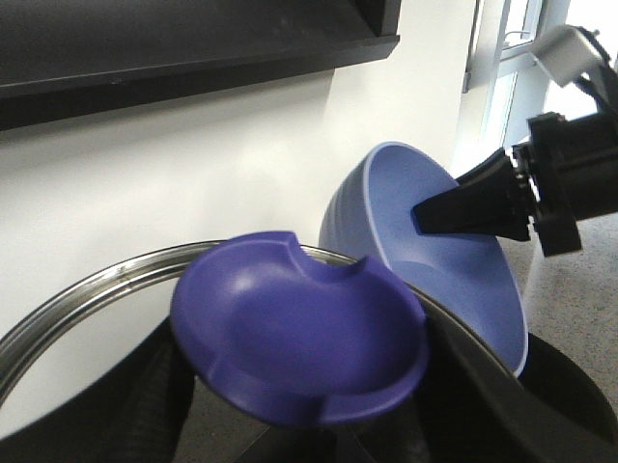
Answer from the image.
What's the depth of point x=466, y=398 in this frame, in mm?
87 millimeters
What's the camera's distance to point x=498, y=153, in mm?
323 millimeters
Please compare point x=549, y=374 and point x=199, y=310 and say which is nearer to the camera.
point x=199, y=310
